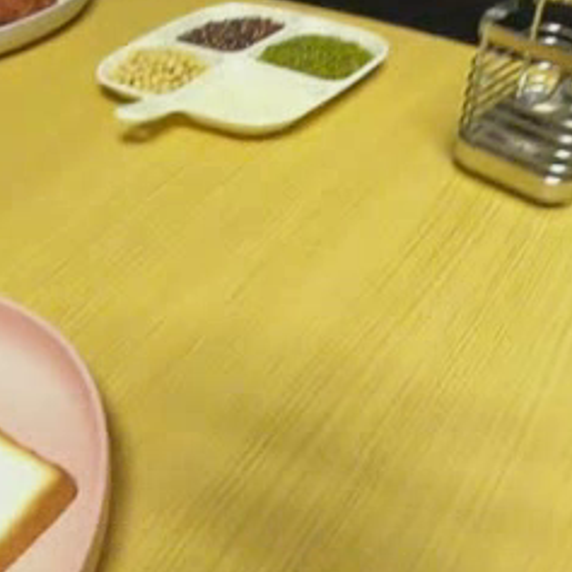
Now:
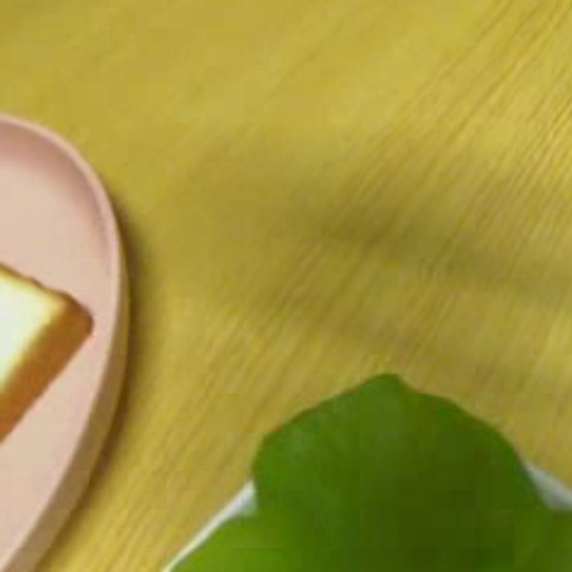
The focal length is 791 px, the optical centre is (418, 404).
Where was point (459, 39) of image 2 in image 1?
[390, 255]
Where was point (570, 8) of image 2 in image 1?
[487, 225]
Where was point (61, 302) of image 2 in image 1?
[54, 472]
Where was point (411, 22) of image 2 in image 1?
[351, 236]
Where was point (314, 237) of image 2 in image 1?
[259, 429]
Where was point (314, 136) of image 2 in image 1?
[263, 339]
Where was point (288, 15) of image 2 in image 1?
[248, 220]
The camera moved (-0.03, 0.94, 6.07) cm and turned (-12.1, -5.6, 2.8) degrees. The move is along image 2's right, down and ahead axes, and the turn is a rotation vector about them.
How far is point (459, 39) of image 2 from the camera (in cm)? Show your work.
Same point in image 1: (390, 255)
Lens distortion: too large to triangulate
Depth ≈ 28.5 cm
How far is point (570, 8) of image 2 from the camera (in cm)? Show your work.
Same point in image 1: (487, 225)
Lens distortion: too large to triangulate
Depth ≈ 29.6 cm
